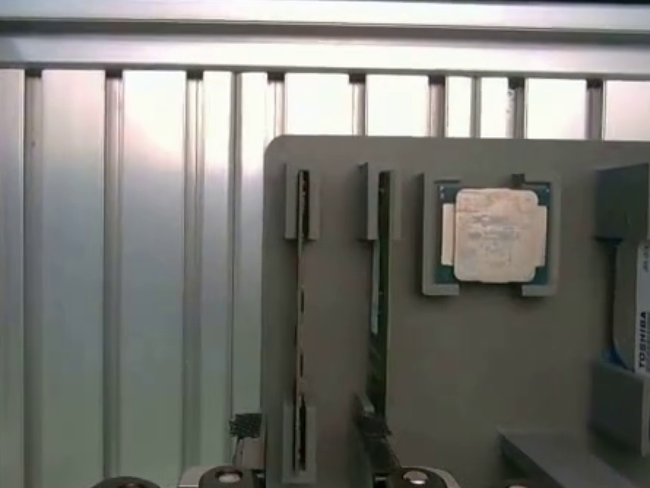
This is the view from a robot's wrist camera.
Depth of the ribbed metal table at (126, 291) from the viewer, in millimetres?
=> That's 276 mm.
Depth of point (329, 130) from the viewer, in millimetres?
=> That's 285 mm.
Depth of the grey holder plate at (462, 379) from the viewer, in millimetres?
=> That's 288 mm.
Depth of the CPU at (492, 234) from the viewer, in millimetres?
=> That's 274 mm.
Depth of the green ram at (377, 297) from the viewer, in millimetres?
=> That's 269 mm.
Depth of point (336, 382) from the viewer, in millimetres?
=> That's 281 mm.
